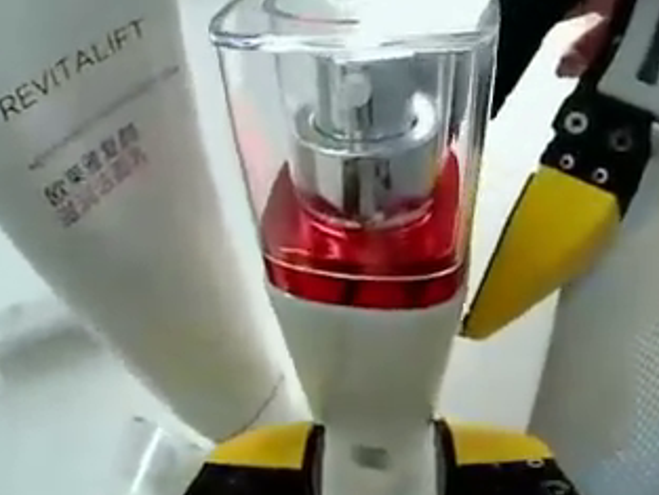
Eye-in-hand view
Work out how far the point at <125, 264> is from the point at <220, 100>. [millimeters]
Looks like 345 mm.
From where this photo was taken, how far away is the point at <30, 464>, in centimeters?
About 17 cm from the camera.
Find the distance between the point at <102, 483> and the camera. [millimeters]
162 mm, roughly.
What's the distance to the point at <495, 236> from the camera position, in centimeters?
Roughly 24 cm from the viewpoint.
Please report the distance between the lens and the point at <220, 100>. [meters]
About 0.39 m from the camera.
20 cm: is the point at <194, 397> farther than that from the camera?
No
